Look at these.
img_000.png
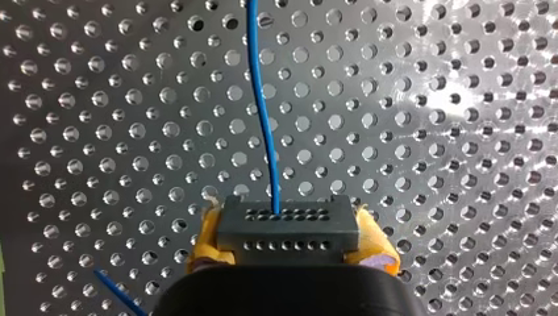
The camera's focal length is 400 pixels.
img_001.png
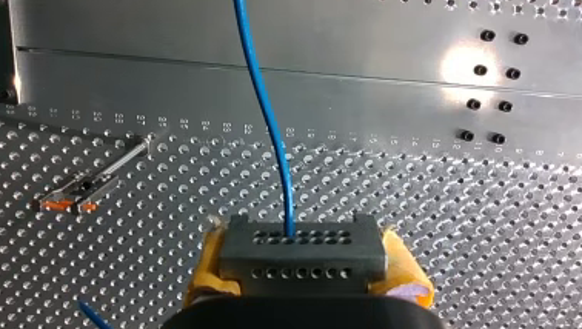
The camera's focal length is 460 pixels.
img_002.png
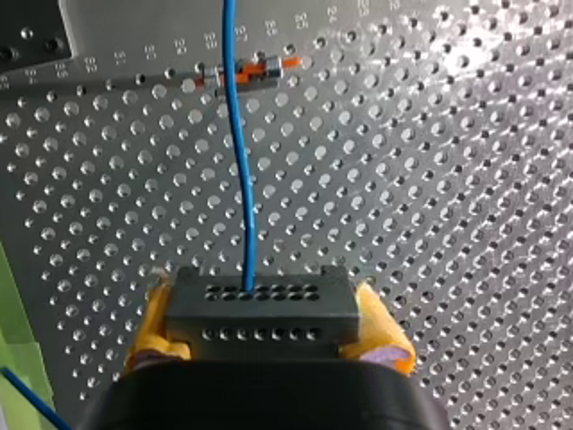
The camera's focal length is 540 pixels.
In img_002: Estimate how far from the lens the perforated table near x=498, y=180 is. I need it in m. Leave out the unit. 0.390
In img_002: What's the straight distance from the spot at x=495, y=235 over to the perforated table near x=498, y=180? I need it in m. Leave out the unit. 0.040
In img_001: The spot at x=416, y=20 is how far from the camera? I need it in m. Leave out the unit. 0.413
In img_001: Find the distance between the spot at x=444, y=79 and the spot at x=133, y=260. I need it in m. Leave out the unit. 0.354
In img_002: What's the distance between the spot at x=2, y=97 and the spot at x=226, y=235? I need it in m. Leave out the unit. 0.175
